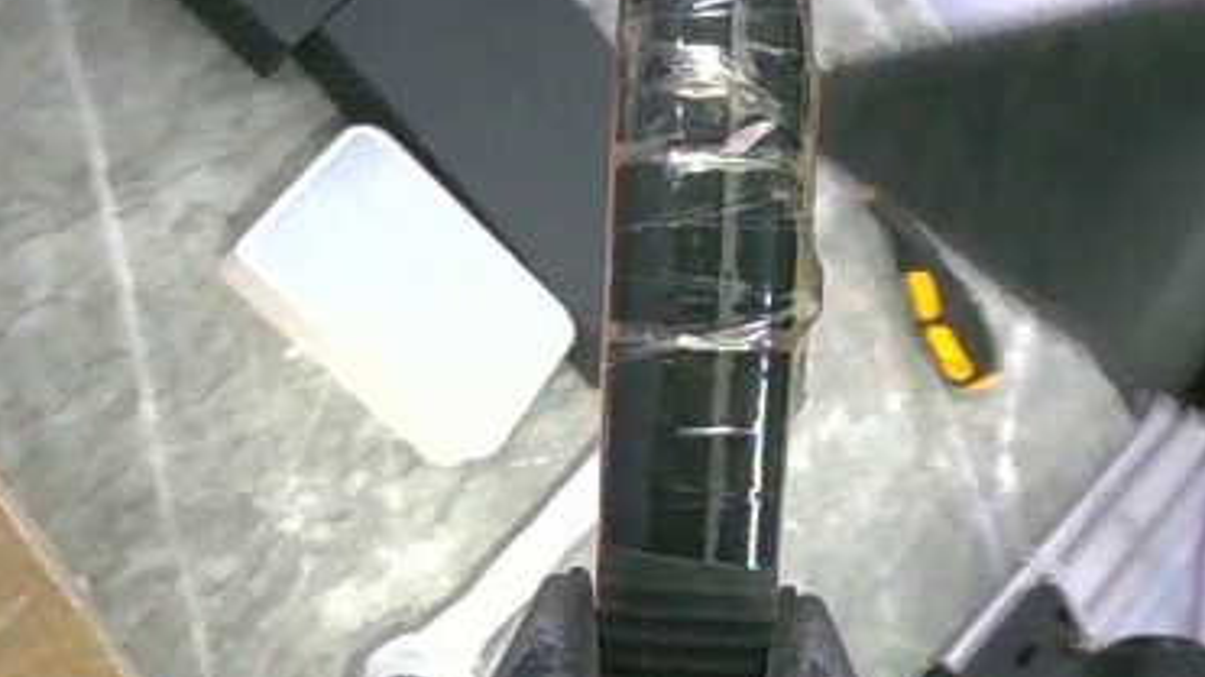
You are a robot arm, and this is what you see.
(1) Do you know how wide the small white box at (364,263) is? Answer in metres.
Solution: 0.073 m
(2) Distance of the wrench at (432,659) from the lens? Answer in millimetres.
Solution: 458 mm
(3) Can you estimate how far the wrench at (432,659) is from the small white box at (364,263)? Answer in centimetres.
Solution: 13.0 cm
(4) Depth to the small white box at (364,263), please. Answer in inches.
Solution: 17.8 in
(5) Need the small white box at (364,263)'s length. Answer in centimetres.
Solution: 10.4 cm
